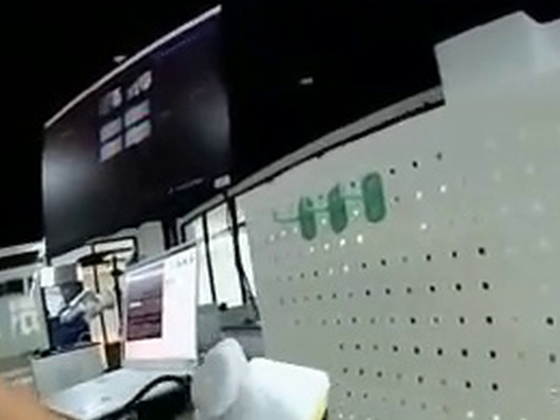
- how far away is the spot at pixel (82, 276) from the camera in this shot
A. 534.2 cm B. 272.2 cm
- A.
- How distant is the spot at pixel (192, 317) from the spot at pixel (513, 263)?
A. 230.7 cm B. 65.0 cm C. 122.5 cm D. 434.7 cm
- B.
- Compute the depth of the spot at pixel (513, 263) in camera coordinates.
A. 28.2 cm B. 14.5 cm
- A.
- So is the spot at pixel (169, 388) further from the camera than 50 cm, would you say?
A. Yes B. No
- A.
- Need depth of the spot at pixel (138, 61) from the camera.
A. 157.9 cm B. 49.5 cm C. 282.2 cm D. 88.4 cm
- D.
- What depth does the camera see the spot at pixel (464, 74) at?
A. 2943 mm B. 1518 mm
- A.
